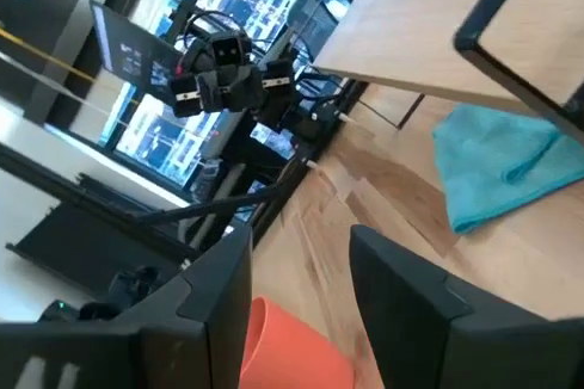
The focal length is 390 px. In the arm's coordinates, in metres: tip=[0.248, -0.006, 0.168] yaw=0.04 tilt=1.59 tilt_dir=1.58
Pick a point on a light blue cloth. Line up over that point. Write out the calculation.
Light blue cloth: at (511, 164)
Where the gripper would land: below the image
Offset right in the image ≈ 0.073 m
Offset up in the image ≈ 0.194 m
Image right, in the arm's axes = (cos(yaw), sin(yaw)) = (cos(0.04), sin(0.04)) = (0.999, 0.040)
Image up, in the arm's axes = (-sin(yaw), cos(yaw)) = (-0.040, 0.999)
Move = offset right · image right + offset up · image up = 0.073 · (0.999, 0.040) + 0.194 · (-0.040, 0.999) = (0.065, 0.197) m
Target = tip + move = (0.248, -0.006) + (0.065, 0.197) = (0.313, 0.191) m
Distance to move = √(0.065² + 0.197²) = 0.207 m
Lined up already (within 0.02 m)? 0.207 ≥ 0.02, so no
